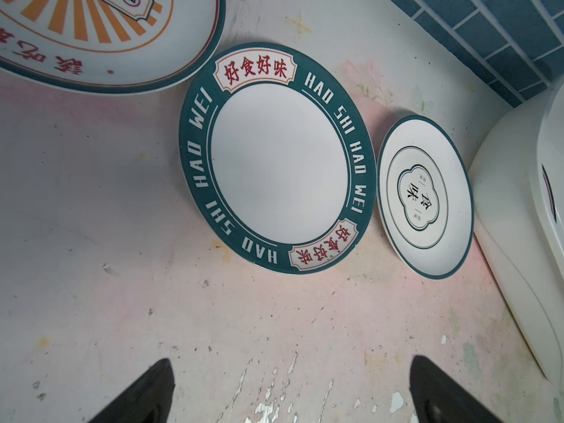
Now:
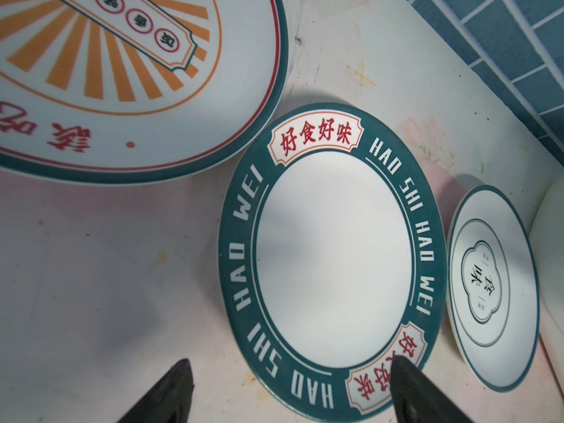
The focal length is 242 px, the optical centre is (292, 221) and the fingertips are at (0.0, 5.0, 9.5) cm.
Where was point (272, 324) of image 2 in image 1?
[226, 204]
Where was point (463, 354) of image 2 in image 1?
[397, 251]
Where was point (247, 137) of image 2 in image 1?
[196, 66]
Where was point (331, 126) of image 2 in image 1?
[268, 62]
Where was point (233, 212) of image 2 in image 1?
[188, 120]
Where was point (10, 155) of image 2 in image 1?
[33, 72]
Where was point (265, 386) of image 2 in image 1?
[221, 241]
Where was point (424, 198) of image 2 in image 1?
[355, 122]
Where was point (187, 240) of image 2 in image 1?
[158, 145]
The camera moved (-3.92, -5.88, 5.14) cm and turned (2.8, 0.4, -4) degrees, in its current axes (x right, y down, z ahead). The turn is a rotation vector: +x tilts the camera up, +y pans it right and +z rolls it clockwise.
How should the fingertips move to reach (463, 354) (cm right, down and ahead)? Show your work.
In image 1: (397, 251)
Lens distortion: small, but non-square pixels can throw off triangulation
Depth by eye ≈ 19.3 cm
Right of the camera ≈ 13.8 cm
Down from the camera ≈ 9.9 cm
Offset = (right, down, depth) - fingertips = (13.8, 9.9, 19.3) - (0.0, 5.0, 9.5) = (13.8, 4.9, 9.8) cm
Would closing now pinch that exact spot? no
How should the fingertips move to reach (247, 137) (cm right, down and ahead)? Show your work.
In image 1: (196, 66)
Lens distortion: small, but non-square pixels can throw off triangulation
Depth by eye ≈ 12.9 cm
Right of the camera ≈ -2.4 cm
Down from the camera ≈ -4.2 cm
Offset = (right, down, depth) - fingertips = (-2.4, -4.2, 12.9) - (0.0, 5.0, 9.5) = (-2.4, -9.2, 3.4) cm
Would closing now pinch that exact spot? no
